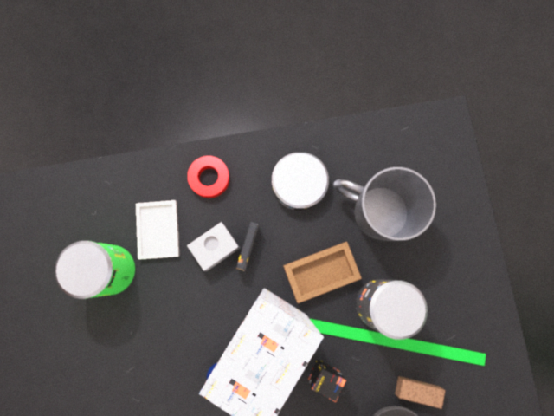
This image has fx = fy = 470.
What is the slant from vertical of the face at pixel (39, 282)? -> approximately 90°
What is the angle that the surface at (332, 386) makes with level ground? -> approximately 0°
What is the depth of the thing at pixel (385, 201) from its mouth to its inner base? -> approximately 100 millimetres
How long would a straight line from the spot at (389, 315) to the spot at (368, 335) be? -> approximately 114 millimetres
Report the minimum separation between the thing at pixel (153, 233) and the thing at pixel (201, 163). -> approximately 31 millimetres
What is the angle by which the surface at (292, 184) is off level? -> approximately 0°
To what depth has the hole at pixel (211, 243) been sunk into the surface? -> approximately 9 millimetres
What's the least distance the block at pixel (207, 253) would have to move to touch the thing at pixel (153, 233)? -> approximately 18 millimetres
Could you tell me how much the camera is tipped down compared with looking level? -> approximately 82°
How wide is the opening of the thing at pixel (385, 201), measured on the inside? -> approximately 93 millimetres
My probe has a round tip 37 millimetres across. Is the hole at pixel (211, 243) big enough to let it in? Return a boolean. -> false
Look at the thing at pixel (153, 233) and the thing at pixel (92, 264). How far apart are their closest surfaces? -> approximately 9 millimetres
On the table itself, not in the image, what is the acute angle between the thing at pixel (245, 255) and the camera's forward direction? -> approximately 13°
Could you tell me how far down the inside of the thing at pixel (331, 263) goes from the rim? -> approximately 15 millimetres
